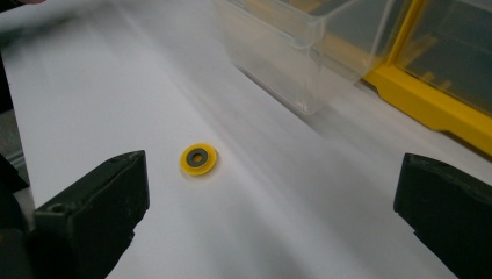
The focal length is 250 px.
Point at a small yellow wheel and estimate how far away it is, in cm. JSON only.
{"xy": [199, 156], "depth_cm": 20.8}
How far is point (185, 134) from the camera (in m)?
0.226
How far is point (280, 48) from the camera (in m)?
0.167
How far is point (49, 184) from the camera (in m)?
0.212
